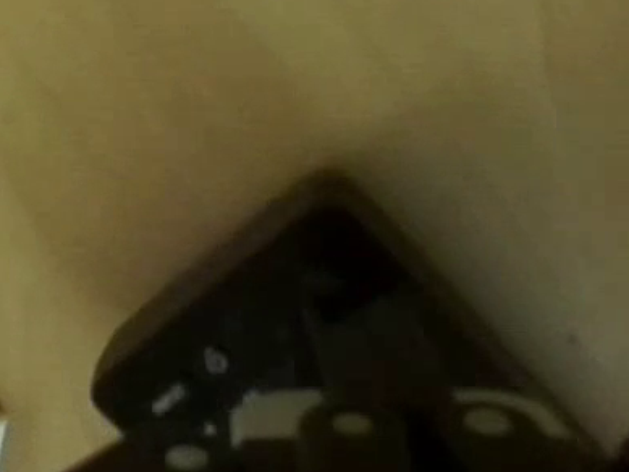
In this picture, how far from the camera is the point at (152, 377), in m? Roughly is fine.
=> The z-distance from the camera to the point at (152, 377) is 0.19 m.
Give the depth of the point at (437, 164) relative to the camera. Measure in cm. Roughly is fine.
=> From the viewpoint of this photo, the point at (437, 164) is 20 cm away.
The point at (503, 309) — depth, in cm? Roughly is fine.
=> The range from the camera to the point at (503, 309) is 21 cm.
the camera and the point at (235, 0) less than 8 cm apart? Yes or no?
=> No.
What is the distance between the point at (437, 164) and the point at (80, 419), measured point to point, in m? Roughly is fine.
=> Measured in 3D, the distance from the point at (437, 164) to the point at (80, 419) is 0.08 m.
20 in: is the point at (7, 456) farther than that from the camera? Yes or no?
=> No.
